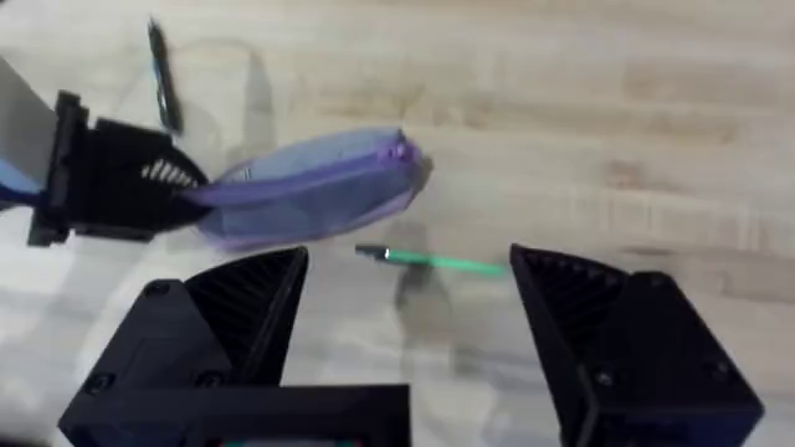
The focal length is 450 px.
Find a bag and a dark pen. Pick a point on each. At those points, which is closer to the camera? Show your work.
Bag: pixel (311, 191), depth ≈ 37.3 cm
Dark pen: pixel (167, 94), depth ≈ 49.4 cm
Comparison: 37.3 < 49.4
Answer: bag
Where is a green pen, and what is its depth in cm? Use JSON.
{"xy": [381, 253], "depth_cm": 44.0}
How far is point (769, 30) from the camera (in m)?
0.440
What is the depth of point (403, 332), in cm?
43.6
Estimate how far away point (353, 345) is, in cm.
44.0
